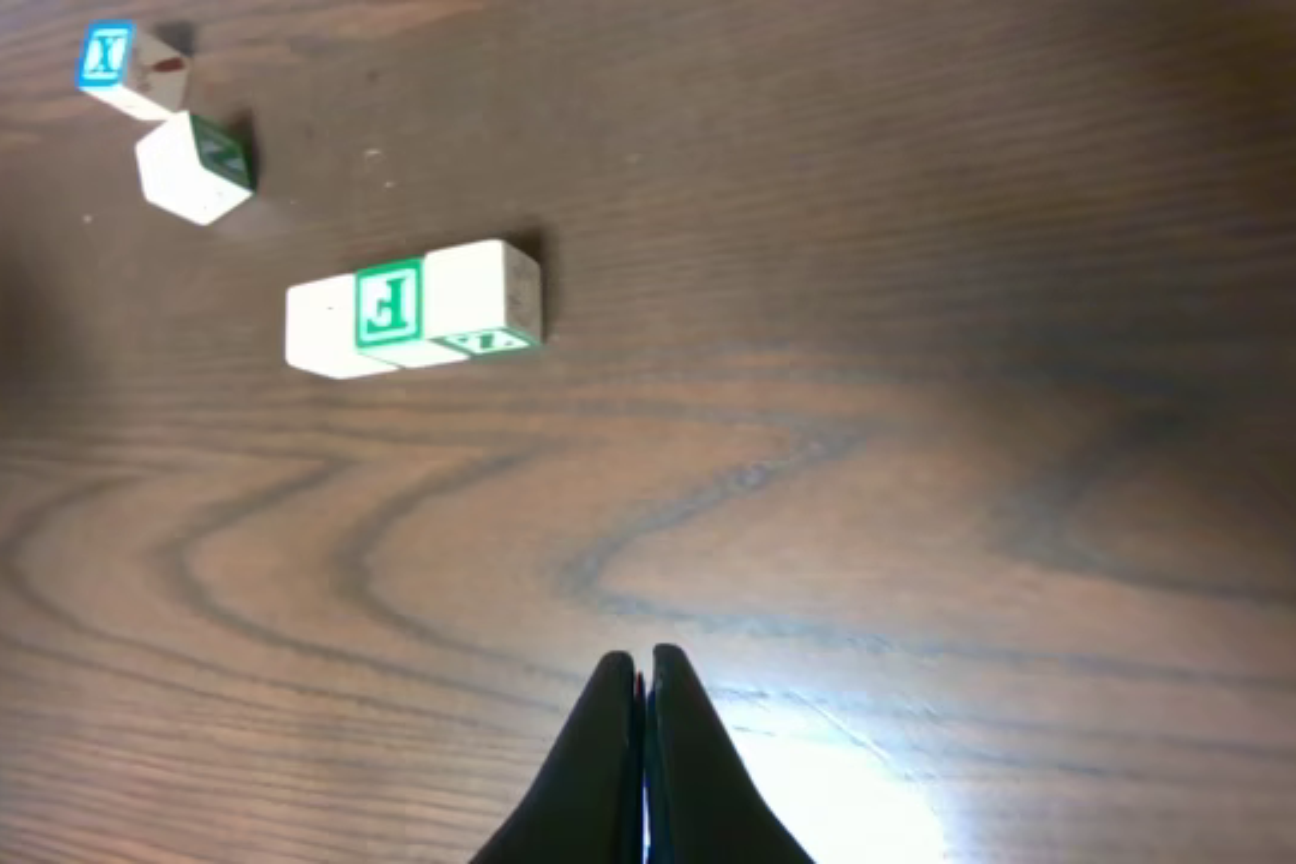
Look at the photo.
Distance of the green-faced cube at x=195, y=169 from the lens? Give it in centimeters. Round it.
Approx. 31 cm
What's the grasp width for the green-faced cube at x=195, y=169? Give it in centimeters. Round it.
Approx. 4 cm
